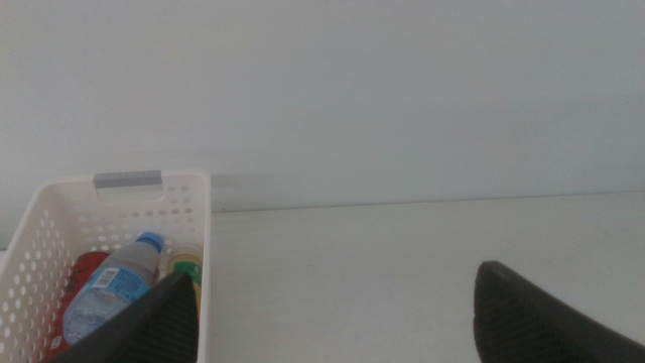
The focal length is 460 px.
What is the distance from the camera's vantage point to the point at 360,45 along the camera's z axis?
54.7 centimetres

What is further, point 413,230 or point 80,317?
point 413,230

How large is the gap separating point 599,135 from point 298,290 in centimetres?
49.8

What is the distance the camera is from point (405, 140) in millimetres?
650

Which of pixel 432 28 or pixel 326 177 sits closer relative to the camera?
pixel 432 28

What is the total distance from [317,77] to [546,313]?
0.508 m

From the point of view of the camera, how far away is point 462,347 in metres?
0.523

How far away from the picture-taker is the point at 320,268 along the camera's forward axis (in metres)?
0.609

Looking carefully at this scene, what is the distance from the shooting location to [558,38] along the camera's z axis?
0.569m

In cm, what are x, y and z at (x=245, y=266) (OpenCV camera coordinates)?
(-10.2, 11.4, 60.9)

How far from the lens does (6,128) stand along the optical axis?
570 mm

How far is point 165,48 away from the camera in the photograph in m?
0.525

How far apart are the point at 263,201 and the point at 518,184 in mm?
405

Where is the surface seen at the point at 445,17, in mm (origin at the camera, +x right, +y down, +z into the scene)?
(144, -191, 535)

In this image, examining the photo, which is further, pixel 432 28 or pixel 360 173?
pixel 360 173

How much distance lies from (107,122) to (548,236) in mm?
621

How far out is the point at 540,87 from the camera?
2.015ft
